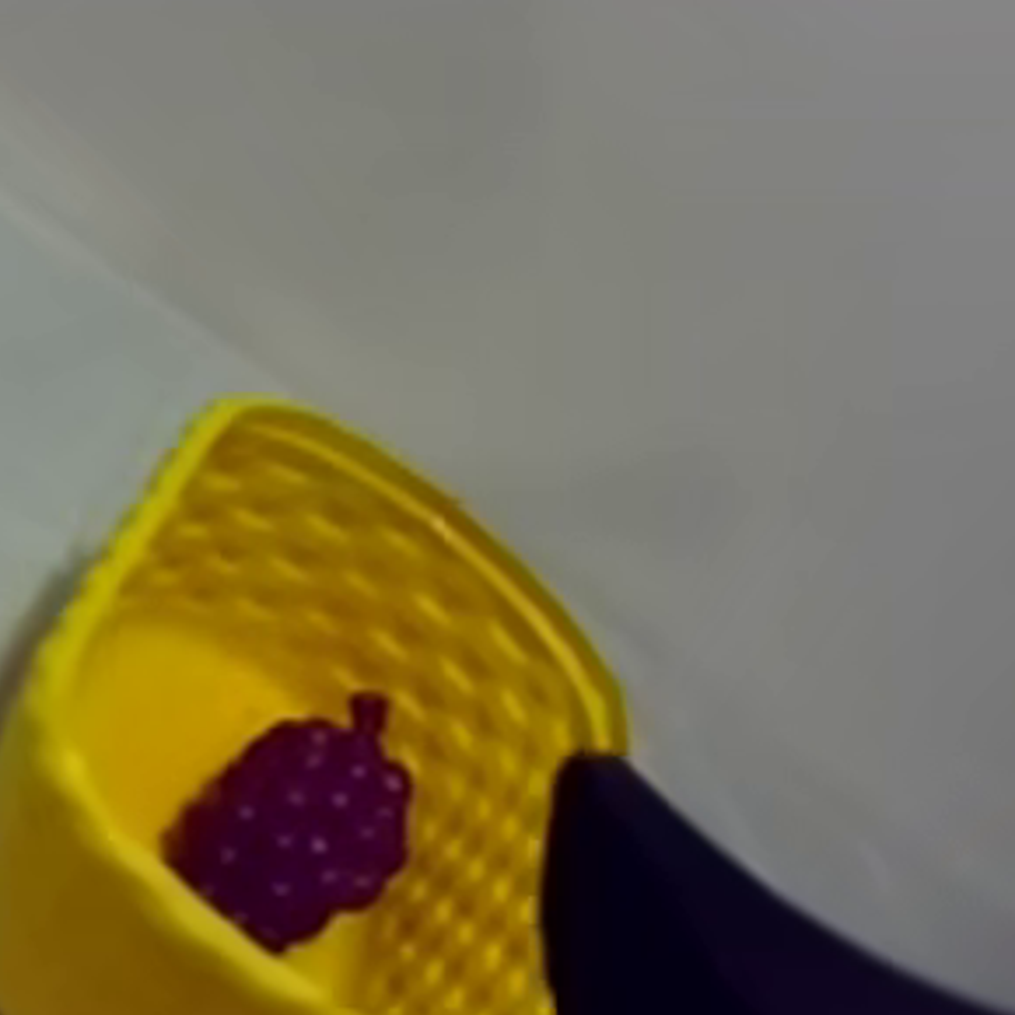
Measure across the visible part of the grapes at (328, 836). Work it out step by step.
Actual span ≈ 6.0 cm
Edge pixels: (247, 751), (379, 890)
Apparent span = sqrt((379 - 247)^2 + (890 - 751)^2) = 192 px
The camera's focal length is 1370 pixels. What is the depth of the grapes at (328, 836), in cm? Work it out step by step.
Distance = focal length * actual span / apparent span = 1370 * 6.0 / 192 = 42.8 cm
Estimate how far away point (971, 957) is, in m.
0.712
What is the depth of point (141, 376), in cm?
58.2
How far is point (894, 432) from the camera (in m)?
0.628
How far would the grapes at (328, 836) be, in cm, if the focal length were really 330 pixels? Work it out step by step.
Distance = focal length * actual span / apparent span = 330 * 6.0 / 192 = 10.3 cm
